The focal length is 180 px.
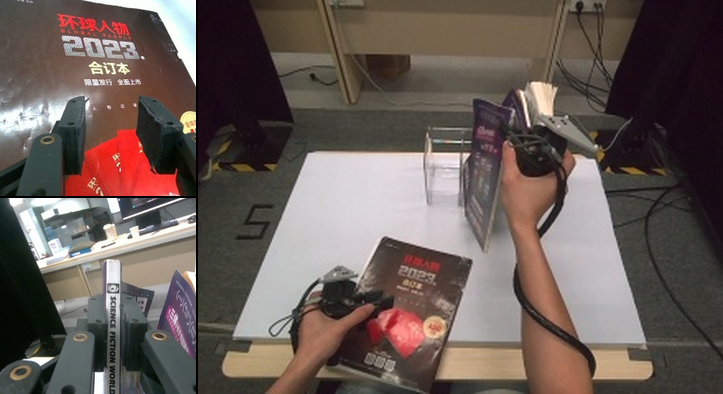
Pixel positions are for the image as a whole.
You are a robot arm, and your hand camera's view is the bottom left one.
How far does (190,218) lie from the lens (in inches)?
52.60

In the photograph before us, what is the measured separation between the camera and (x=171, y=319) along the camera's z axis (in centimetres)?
26.9

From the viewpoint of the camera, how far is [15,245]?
1300mm

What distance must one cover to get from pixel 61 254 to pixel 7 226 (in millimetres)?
617

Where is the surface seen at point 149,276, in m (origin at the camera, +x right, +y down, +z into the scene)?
(0.423, -0.157, 1.461)

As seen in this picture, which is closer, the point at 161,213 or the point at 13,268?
the point at 13,268

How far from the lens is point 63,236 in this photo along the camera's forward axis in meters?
4.41

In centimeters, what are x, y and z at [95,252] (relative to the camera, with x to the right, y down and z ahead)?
(-1.8, -36.6, 148.8)

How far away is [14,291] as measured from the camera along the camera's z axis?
1.42 metres

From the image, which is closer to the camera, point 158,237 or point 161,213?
point 158,237

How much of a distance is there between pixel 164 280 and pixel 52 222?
12.113 feet

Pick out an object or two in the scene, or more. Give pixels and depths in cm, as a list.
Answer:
- purple upright magazine (113, 333): 9.0 cm

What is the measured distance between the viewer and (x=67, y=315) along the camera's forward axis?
223.3cm

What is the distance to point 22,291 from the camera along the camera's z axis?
1.43 meters

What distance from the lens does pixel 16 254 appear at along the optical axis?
4.358 ft

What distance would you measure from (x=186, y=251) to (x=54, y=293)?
49.66 inches

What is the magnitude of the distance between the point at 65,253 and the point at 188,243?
108.5cm

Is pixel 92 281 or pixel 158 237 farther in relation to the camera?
pixel 92 281
